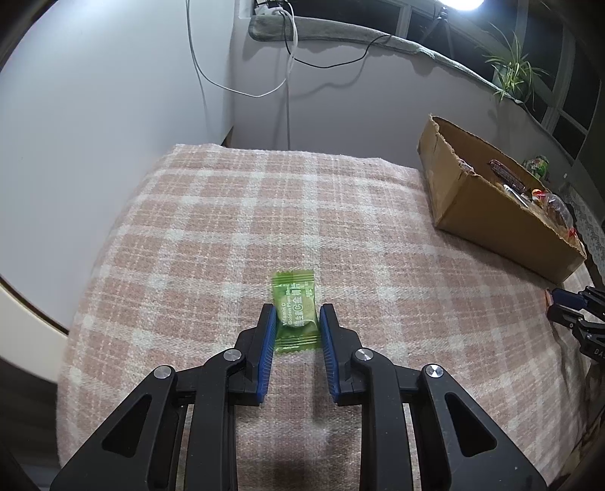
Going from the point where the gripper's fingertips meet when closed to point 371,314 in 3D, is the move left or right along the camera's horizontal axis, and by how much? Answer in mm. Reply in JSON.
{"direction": "right", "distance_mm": 44}

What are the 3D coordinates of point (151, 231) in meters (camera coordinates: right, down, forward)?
(-0.111, -0.015, 0.151)

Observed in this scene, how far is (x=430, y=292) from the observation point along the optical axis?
144 millimetres

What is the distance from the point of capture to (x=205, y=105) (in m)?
0.34

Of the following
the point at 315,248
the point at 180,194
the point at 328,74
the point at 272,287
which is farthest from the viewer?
the point at 328,74

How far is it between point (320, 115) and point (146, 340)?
639 millimetres

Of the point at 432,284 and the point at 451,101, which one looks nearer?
the point at 432,284

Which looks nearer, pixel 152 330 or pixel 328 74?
pixel 152 330

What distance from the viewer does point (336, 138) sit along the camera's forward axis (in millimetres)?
613

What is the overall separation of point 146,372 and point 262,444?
0.233 ft

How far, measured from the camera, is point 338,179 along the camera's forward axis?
8.29 inches

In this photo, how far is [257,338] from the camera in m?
0.09

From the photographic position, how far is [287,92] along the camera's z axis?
20.01 inches

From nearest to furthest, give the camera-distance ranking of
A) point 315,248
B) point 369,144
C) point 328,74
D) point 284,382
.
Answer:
point 284,382 → point 315,248 → point 328,74 → point 369,144

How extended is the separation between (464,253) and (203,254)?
213 millimetres

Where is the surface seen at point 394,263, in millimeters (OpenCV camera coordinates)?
(68, 9, 157)

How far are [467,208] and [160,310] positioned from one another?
9.30 inches

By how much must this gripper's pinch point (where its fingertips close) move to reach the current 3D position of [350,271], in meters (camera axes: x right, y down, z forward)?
(0.034, -0.021, 0.019)

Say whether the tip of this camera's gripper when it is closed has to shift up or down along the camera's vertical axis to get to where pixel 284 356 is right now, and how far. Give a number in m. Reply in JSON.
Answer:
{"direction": "down", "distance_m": 0.019}

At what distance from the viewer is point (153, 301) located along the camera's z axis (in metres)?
0.12

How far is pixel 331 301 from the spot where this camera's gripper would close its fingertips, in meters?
0.02

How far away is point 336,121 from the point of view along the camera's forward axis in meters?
0.57

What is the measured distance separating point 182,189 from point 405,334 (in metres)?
0.20

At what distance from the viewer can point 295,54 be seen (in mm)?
422

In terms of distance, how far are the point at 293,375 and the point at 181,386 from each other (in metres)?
0.06

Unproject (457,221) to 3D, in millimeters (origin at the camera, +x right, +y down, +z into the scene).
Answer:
(139, -26, 168)

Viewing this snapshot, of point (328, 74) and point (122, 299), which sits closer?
point (122, 299)
